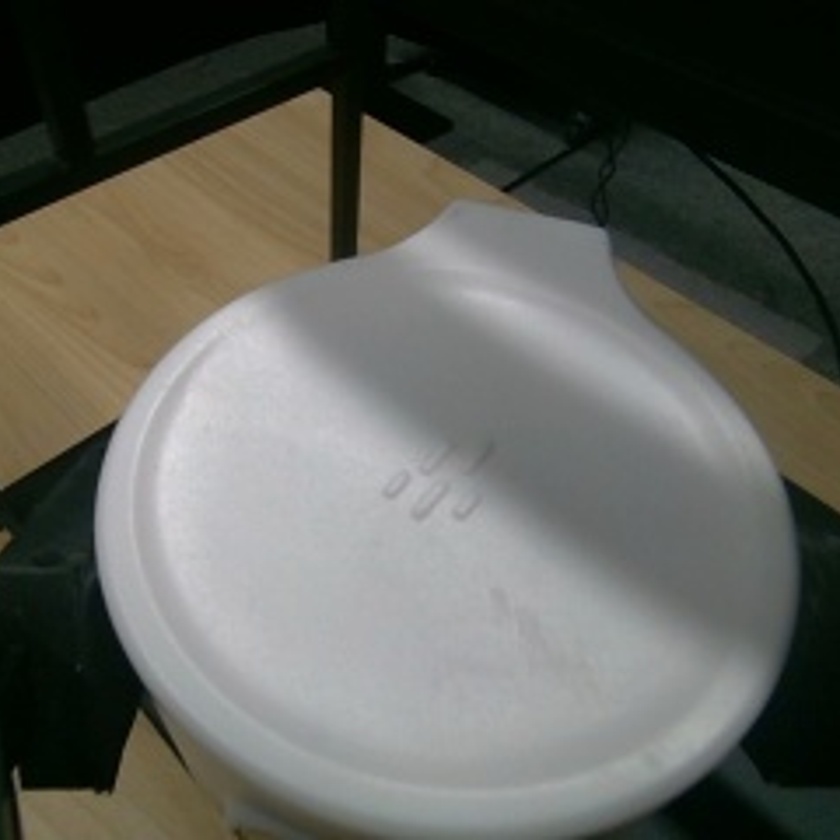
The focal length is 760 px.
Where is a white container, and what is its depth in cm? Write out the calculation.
Pixel: (449, 547)
Opposite edges: (156, 699), (735, 409)
Apparent span = sqrt((735 - 156)^2 + (699 - 409)^2) = 648 px
Physical span ≈ 5.2 cm
Distance = focal length * physical span / apparent span = 760 * 5.2 / 648 = 6.1 cm
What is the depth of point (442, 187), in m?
0.47
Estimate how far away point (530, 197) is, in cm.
152.6
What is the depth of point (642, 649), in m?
0.05
